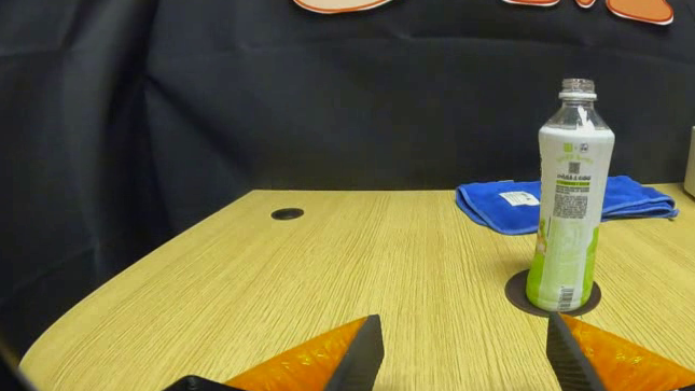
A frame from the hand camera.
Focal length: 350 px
**Question:** So how far away from us is the surface at 458,77 in this picture in centimeters? No need to be exact. Spell it out.
**Answer:** fifty-eight centimetres

**Question:** So how far away from us is the dark round coaster @ 517,293 in this picture in centimeters? No need to be exact. Spell it out.
**Answer:** thirty centimetres

**Question:** So how far away from us is the surface at 440,376 in this picture in centimeters? No need to be exact. Spell it out.
**Answer:** twenty-one centimetres

**Question:** So how far away from us is the surface at 433,2 in this picture in centimeters? No need to be exact. Spell it out.
**Answer:** fifty-three centimetres

**Question:** So how far away from us is the surface at 191,266 in this picture in centimeters? No need to be exact. Spell it out.
**Answer:** forty-two centimetres

**Question:** So how far away from us is the surface at 304,236 in this picture in centimeters? No need to be exact. Spell it out.
**Answer:** fifty centimetres

